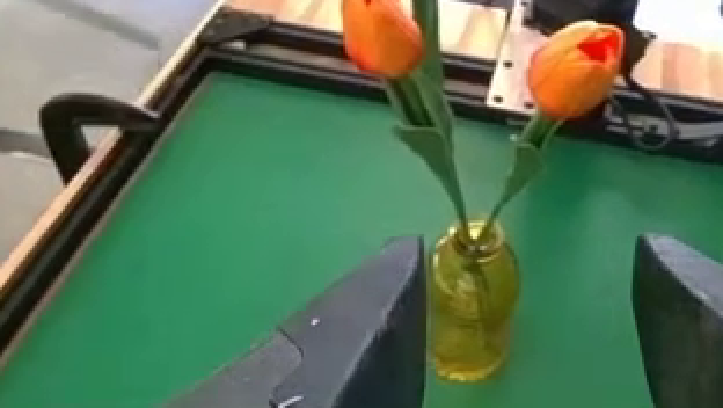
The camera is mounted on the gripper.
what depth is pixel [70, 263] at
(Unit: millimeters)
610 millimeters.
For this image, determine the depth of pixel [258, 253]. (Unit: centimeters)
61.0 centimeters.
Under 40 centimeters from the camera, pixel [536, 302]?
No.
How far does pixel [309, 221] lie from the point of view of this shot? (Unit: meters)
0.630 meters.
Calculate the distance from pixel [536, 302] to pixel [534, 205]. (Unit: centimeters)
9.9 centimeters.
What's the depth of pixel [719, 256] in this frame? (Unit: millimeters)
590 millimeters.
